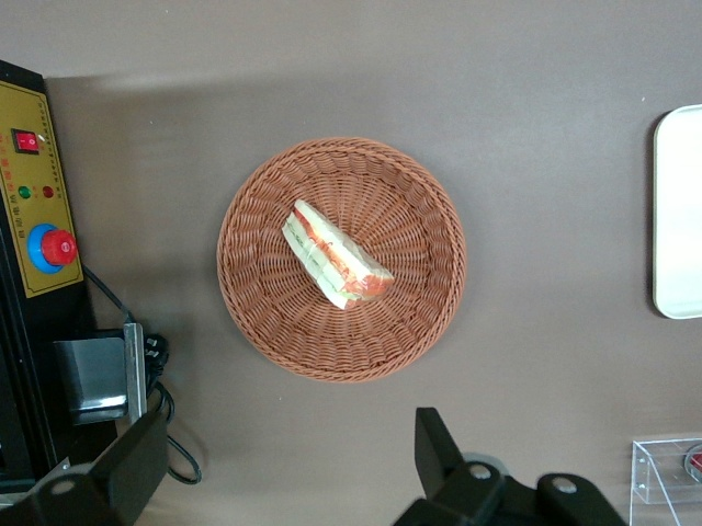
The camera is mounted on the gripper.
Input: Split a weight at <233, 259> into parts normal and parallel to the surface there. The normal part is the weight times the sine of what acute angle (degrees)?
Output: 28 degrees
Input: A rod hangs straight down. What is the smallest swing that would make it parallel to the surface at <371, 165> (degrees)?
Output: 26 degrees
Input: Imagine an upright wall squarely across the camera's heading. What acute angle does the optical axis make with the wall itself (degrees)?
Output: 10 degrees
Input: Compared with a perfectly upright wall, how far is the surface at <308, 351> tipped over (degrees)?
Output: 34 degrees
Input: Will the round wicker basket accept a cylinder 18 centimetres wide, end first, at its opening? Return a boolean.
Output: True
